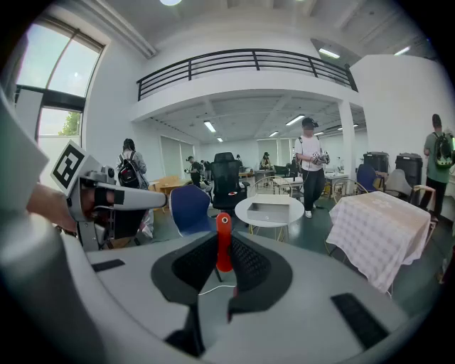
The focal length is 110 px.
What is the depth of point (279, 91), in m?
1.67
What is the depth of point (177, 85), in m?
1.71
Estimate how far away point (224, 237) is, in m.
0.10
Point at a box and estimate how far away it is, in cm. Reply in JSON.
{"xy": [266, 207], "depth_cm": 67.6}
